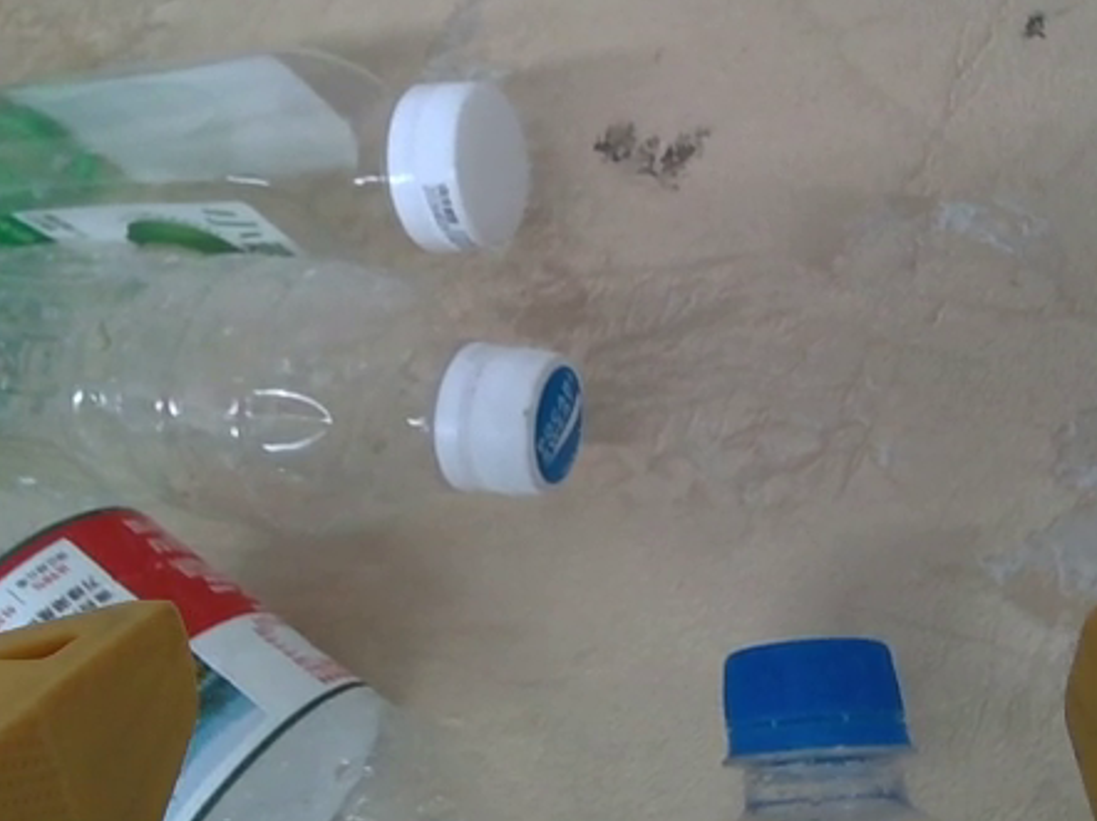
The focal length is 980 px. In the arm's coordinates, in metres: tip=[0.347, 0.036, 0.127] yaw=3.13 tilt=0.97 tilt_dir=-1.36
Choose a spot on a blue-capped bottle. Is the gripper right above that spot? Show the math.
Blue-capped bottle: at (820, 725)
Going straight down, the gripper lands at: (773, 704)
Gap right in the picture ≈ 0.008 m
Gap up in the picture ≈ -0.004 m
Picture right, in the arm's axes = (cos(yaw), sin(yaw)) = (cos(3.13), sin(3.13)) = (-1.000, 0.012)
Picture up, in the arm's axes = (-sin(yaw), cos(yaw)) = (-0.012, -1.000)
Move = gap right × picture right + gap up × picture up = 0.008 × (-1.000, 0.012) + (-0.004) × (-0.012, -1.000) = (-0.008, 0.004) m
New position = tip + move = (0.347, 0.036) + (-0.008, 0.004) = (0.339, 0.040) m
Distance to move = √((-0.008)² + 0.004²) = 0.009 m
Lined up (within 0.02 m)? 0.009 < 0.02, so yes
